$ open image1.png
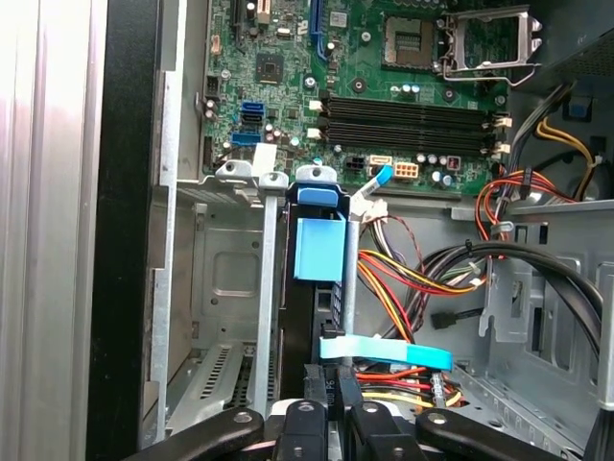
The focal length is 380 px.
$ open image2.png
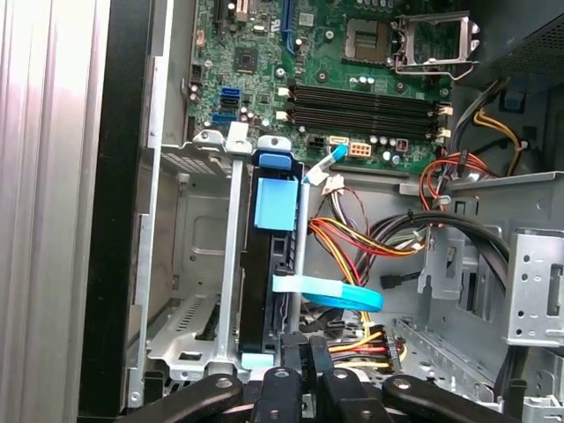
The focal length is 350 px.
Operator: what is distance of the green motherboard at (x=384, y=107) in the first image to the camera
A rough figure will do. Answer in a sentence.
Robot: From where the picture was taken, the green motherboard at (x=384, y=107) in the first image is about 30 cm away.
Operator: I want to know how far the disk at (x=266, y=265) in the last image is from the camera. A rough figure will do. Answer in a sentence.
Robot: Seen from the camera, the disk at (x=266, y=265) in the last image lies at a depth of 19 cm.
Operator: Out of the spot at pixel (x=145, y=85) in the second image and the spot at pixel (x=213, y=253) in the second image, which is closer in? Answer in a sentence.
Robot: Comparing how far the spot at pixel (x=145, y=85) in the second image and the spot at pixel (x=213, y=253) in the second image are from the camera, the nearer is the spot at pixel (x=145, y=85) in the second image.
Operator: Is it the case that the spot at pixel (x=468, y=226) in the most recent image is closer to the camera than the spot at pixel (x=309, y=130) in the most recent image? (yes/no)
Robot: Yes
